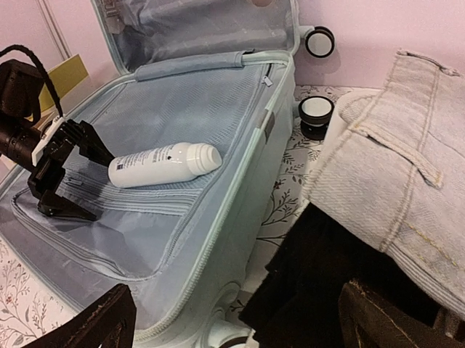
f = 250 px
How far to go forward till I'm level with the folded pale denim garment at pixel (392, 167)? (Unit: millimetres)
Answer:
~22 millimetres.
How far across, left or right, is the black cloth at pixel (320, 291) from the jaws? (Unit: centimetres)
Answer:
Right 3.5 centimetres.
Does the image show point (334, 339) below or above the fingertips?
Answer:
Below.
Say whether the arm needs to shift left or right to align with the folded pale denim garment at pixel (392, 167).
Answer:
Right.
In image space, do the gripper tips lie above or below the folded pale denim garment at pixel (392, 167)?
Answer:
Below.
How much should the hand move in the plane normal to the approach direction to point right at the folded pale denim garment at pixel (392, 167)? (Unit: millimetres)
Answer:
Right 68 millimetres, up 50 millimetres.
